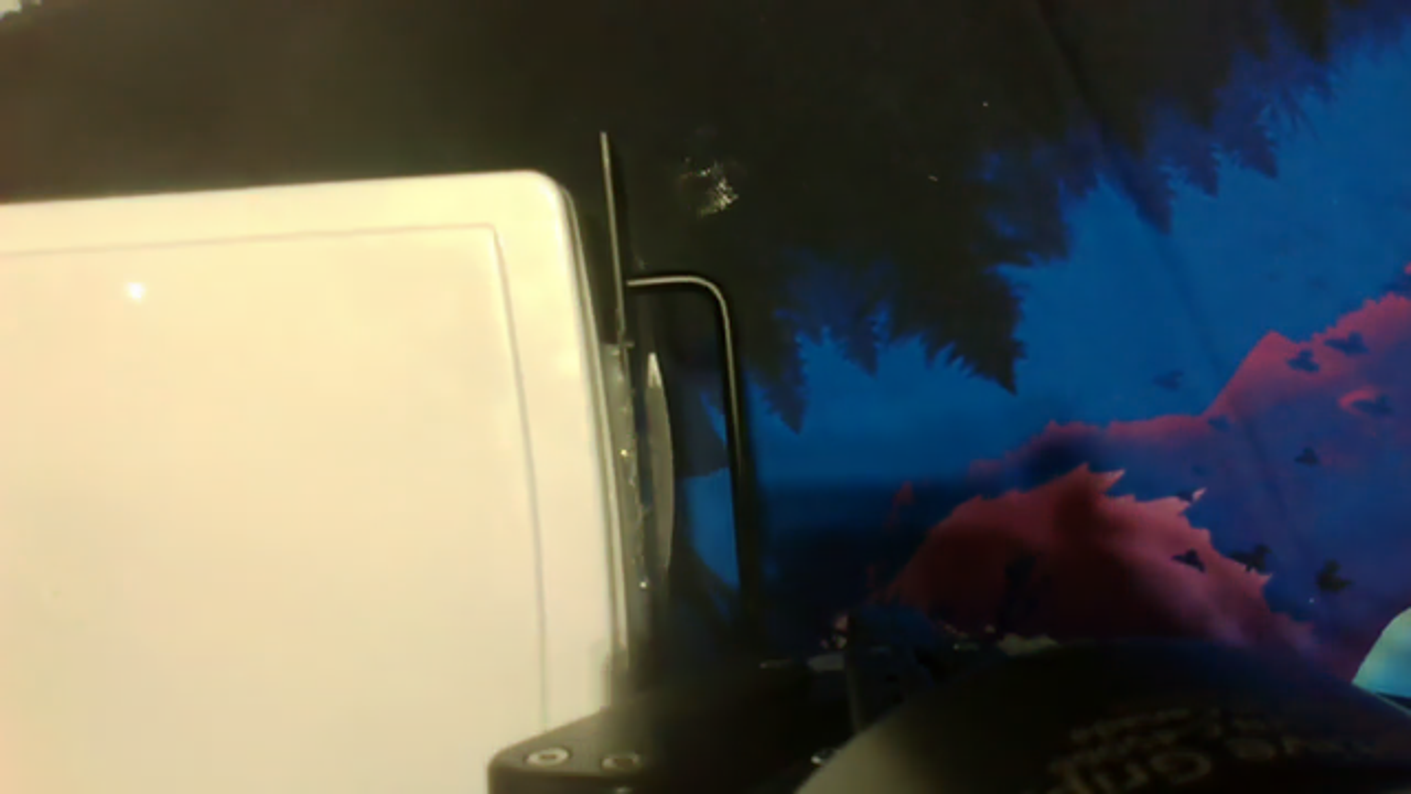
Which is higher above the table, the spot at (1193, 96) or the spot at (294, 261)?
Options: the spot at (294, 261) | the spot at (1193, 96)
the spot at (294, 261)
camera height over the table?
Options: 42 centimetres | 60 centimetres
42 centimetres
